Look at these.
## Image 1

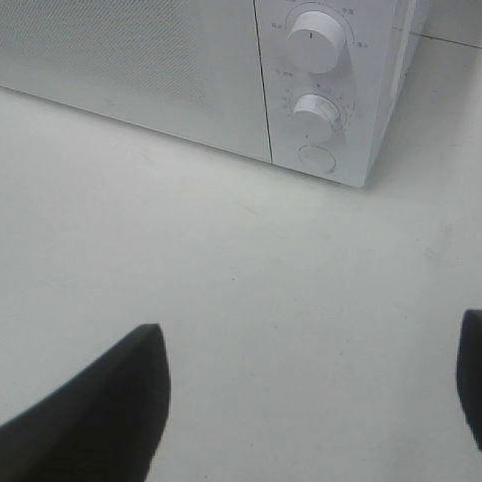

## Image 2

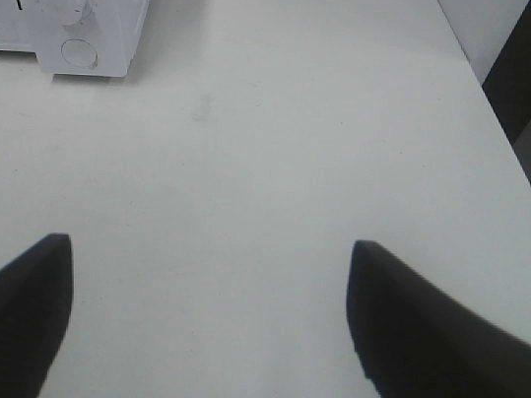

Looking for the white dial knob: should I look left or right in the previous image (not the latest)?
right
